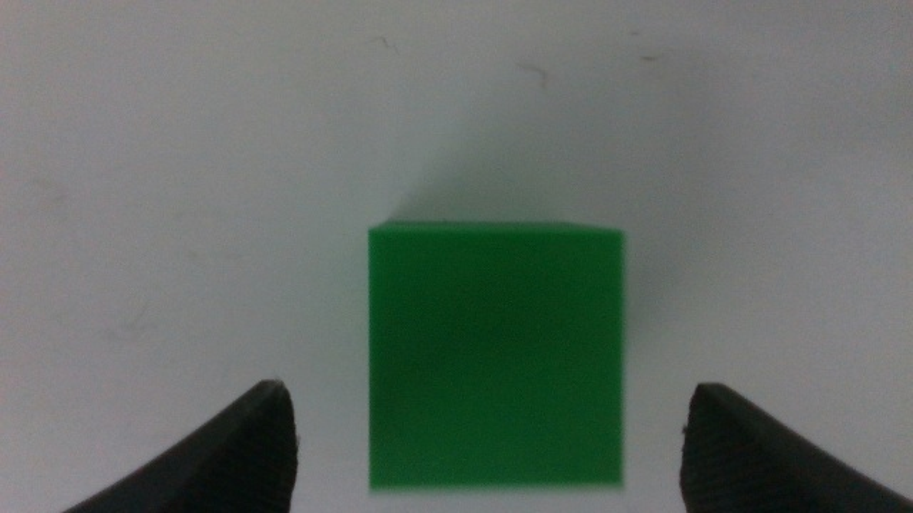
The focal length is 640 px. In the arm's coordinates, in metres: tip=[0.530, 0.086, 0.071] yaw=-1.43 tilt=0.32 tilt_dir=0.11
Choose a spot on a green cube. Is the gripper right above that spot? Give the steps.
Green cube: at (497, 354)
Spot straight below the gripper: (487, 402)
Offset right in the picture ≈ 0.002 m
Offset up in the picture ≈ 0.010 m
Picture right, in the arm's axes = (cos(yaw), sin(yaw)) = (cos(-1.43), sin(-1.43)) = (0.140, -0.990)
Picture up, in the arm's axes = (-sin(yaw), cos(yaw)) = (0.990, 0.140)
Move = offset right × picture right + offset up × picture up = 0.002 × (0.140, -0.990) + 0.010 × (0.990, 0.140) = (0.010, -0.001) m
Goal = tip + move = (0.530, 0.086) + (0.010, -0.001) = (0.540, 0.085) m
Length of the move = √(0.010² + (-0.001)²) = 0.010 m
Lined up (within 0.02 m)? 0.010 < 0.02, so yes
